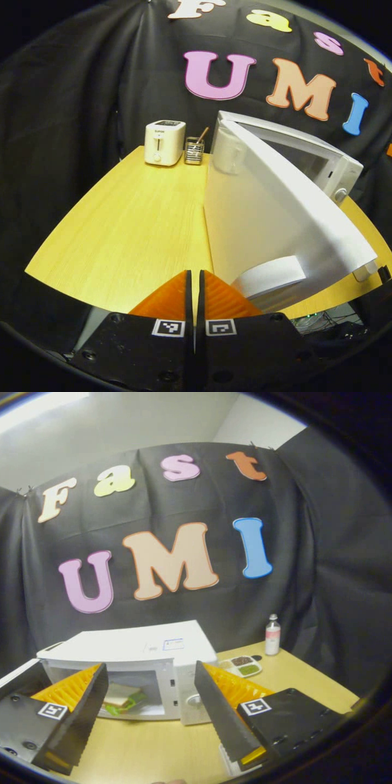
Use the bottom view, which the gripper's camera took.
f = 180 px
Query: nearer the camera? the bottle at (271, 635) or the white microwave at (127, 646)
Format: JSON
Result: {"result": "white microwave"}
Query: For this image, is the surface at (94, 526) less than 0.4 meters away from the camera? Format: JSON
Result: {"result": false}
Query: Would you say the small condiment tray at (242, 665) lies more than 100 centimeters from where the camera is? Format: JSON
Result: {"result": false}
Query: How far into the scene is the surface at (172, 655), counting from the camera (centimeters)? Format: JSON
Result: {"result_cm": 33.1}
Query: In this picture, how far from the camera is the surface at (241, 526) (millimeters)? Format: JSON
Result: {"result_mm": 767}
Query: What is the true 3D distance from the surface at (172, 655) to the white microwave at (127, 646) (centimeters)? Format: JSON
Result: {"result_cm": 13.8}
